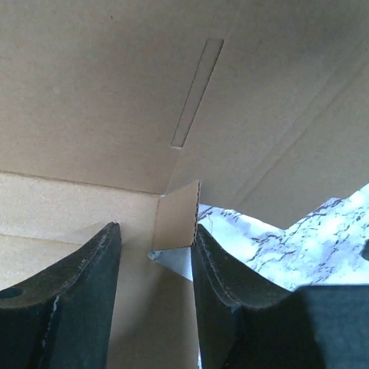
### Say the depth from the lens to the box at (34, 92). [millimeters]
100 millimeters.

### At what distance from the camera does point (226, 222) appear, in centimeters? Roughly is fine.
17 centimeters.

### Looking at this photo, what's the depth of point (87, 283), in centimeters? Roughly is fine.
9 centimeters.

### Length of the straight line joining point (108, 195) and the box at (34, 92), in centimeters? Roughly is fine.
6 centimeters.

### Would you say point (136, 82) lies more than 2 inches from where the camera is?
Yes.

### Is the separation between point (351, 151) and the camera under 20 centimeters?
Yes.

